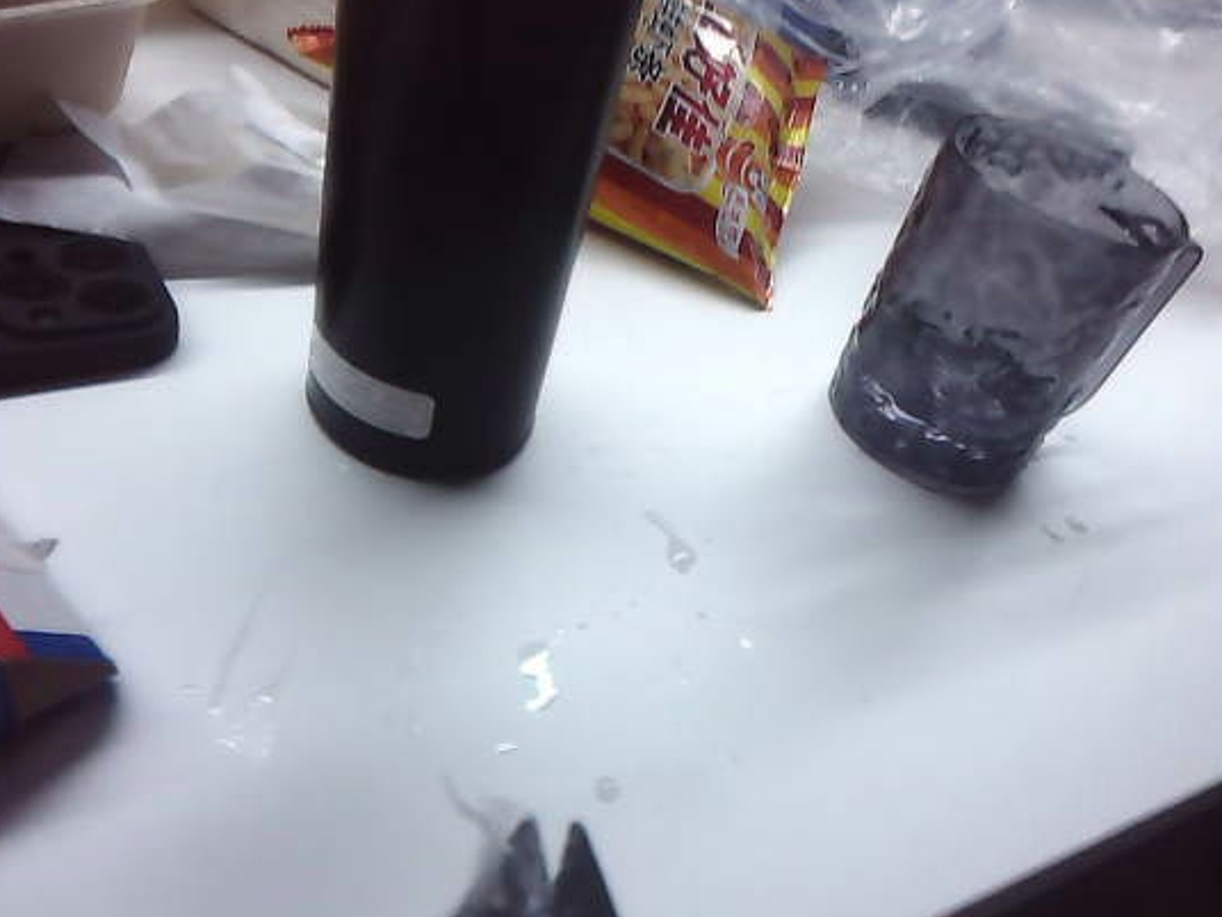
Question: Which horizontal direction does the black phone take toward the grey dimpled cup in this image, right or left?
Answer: right

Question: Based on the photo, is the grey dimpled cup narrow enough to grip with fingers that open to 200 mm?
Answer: yes

